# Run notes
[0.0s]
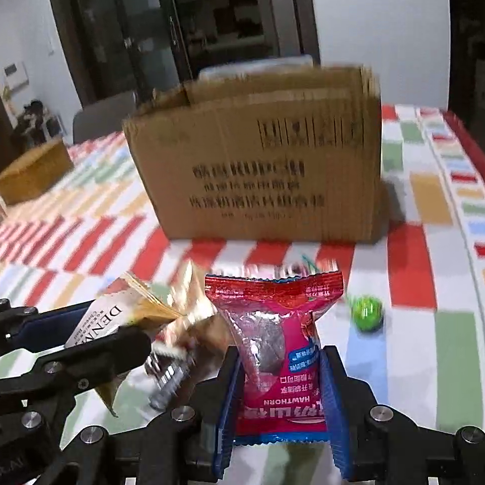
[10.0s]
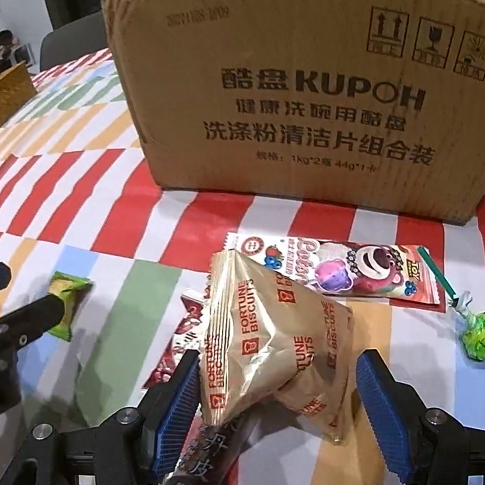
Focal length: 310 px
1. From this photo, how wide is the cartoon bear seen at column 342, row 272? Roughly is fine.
approx. 2 centimetres
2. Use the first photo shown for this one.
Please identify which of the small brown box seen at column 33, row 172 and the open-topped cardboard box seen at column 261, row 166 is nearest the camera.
the open-topped cardboard box
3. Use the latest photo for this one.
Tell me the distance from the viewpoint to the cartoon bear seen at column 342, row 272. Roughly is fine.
approx. 17 centimetres
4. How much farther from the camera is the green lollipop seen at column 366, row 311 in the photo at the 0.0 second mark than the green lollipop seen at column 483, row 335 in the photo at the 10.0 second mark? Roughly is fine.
9 centimetres
